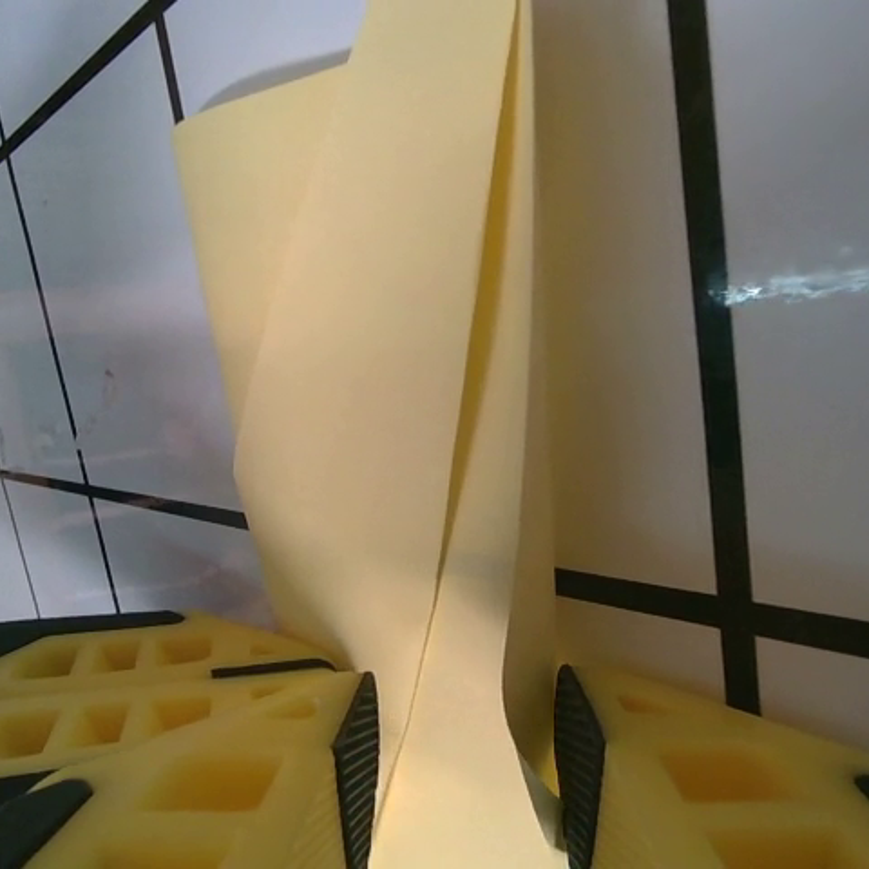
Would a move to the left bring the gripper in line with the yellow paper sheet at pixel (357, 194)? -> Yes.
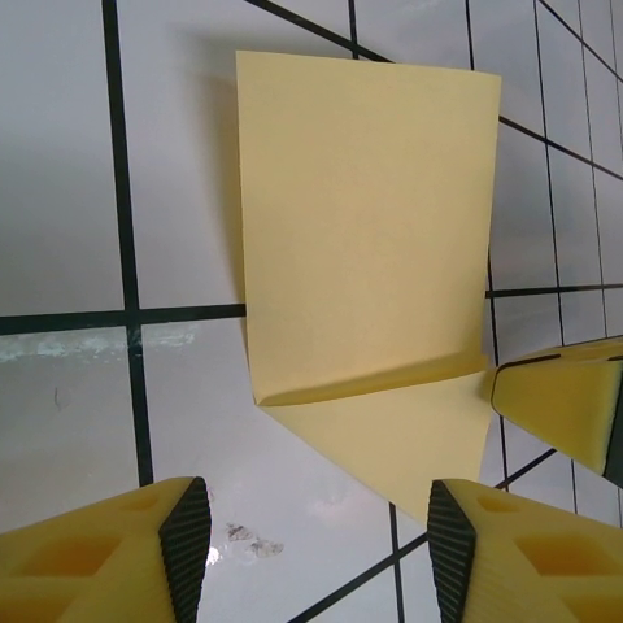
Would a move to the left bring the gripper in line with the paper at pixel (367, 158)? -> No.
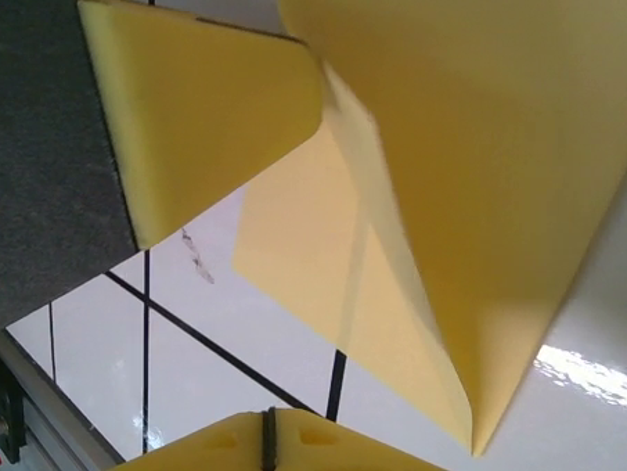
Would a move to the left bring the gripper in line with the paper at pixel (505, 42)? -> No.
